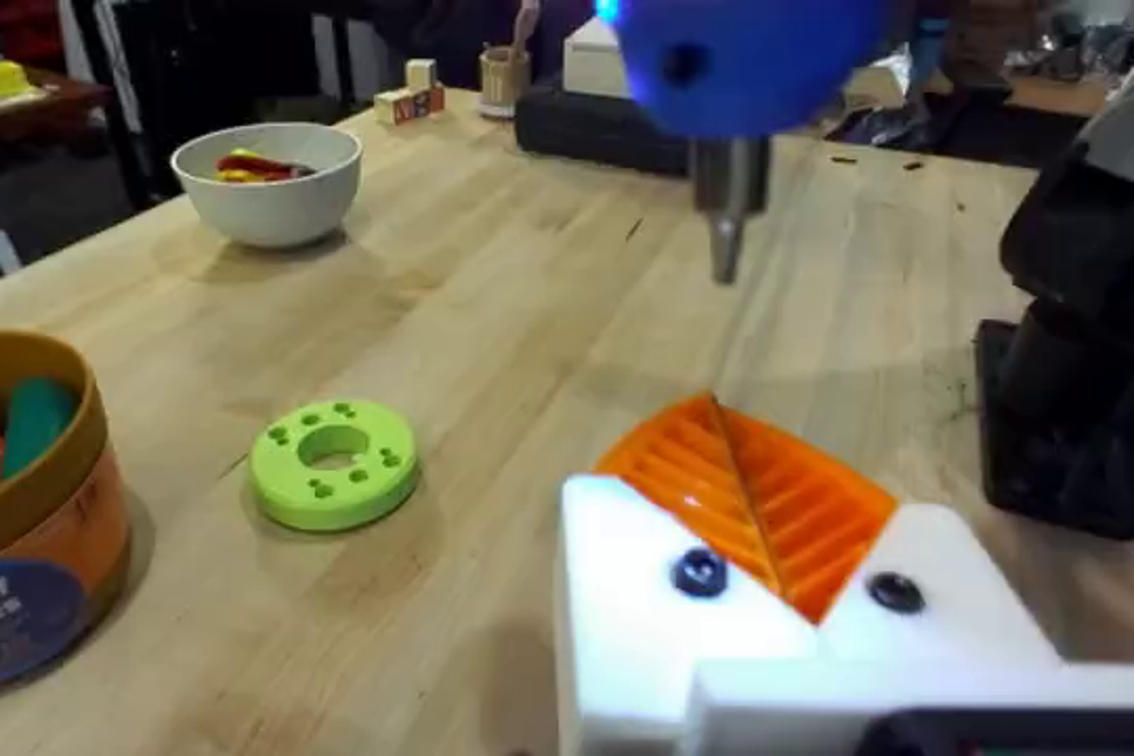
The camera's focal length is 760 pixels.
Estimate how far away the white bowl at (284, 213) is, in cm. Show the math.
True span: about 13.1 cm
Opposite edges: (183, 185), (358, 185)
Span in the image = 358 - 183 = 175 px
Distance = focal length * true span / span in the image = 760 * 13.1 / 175 = 56.9 cm
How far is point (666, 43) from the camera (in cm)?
9.4
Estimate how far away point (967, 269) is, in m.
0.632
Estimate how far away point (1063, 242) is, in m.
0.378
